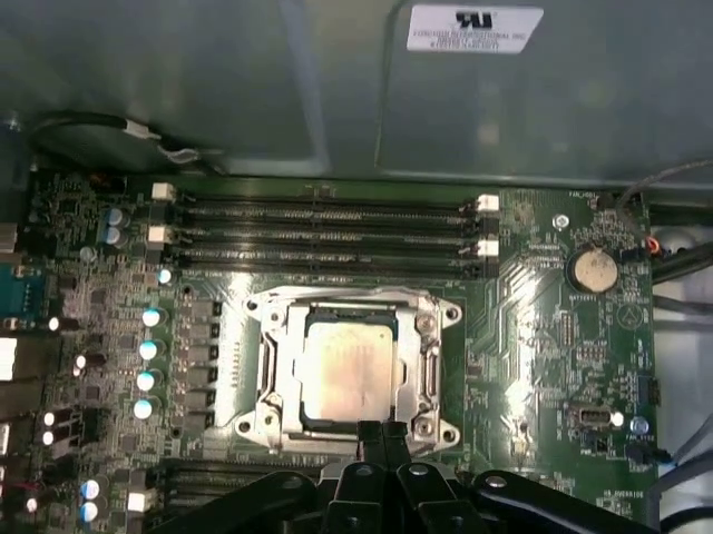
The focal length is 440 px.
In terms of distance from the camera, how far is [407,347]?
0.20 m

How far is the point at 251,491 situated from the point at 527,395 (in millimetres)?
145

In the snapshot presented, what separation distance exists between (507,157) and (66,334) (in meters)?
0.22

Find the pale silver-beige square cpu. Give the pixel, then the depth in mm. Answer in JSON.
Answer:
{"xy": [345, 374], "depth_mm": 197}

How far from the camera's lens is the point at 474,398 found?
8.02 inches

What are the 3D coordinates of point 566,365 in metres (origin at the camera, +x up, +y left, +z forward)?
(-0.044, -0.099, 0.205)

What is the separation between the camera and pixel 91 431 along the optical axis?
201mm

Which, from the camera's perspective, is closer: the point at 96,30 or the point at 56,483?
the point at 96,30

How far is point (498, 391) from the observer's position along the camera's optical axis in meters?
0.20

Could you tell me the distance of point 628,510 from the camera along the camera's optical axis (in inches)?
7.78

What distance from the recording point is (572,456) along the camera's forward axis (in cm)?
20.0

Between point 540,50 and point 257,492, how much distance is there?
131 mm

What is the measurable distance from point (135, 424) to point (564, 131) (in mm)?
220

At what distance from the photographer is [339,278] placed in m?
0.21

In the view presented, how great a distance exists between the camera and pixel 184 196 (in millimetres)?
207

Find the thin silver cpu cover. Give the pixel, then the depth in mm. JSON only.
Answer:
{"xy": [427, 374], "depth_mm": 199}

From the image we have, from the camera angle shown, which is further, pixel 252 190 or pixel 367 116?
pixel 252 190

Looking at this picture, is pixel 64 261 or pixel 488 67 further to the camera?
pixel 64 261

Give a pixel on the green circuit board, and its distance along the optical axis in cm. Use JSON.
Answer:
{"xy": [546, 335], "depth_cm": 20.7}

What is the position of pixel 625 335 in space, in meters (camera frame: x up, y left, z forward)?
(-0.030, -0.128, 0.207)
